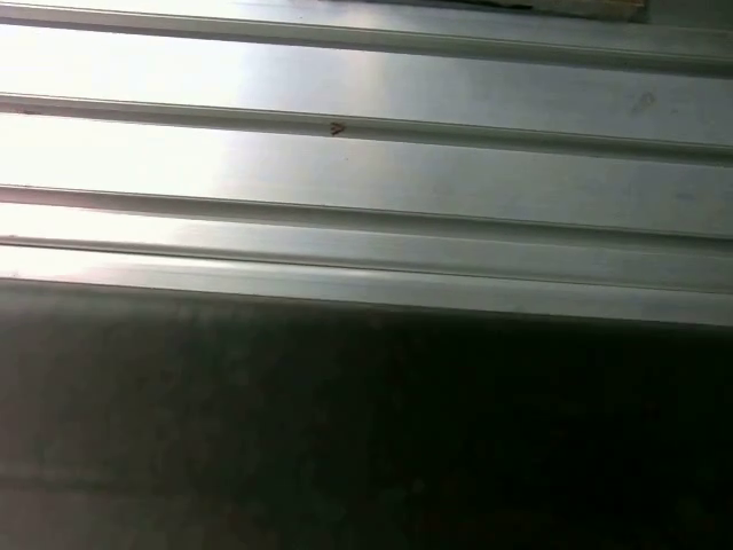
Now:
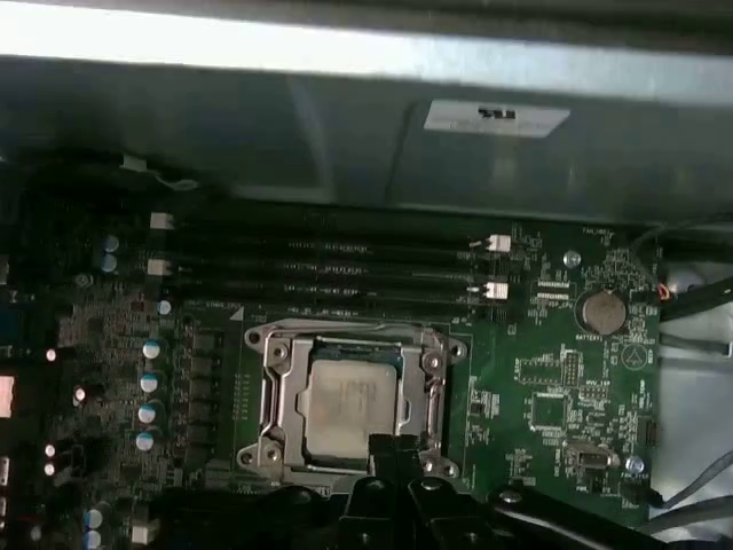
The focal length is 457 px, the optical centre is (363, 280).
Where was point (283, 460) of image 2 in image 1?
out of view
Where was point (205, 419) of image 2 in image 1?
out of view
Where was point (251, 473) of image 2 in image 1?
out of view
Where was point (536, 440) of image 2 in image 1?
out of view
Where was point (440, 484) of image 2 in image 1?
on the gripper
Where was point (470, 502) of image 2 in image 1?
on the gripper
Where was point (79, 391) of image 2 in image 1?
out of view
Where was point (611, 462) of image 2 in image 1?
out of view
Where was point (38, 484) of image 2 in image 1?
out of view
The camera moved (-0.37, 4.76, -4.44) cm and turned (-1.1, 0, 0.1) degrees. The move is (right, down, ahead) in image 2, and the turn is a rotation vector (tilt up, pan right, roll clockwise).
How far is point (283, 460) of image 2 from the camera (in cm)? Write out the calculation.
Same point in image 1: out of view, so can't triangulate
Depth ≈ 20.5 cm
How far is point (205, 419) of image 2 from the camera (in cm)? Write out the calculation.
Same point in image 1: out of view, so can't triangulate
Depth ≈ 20.8 cm
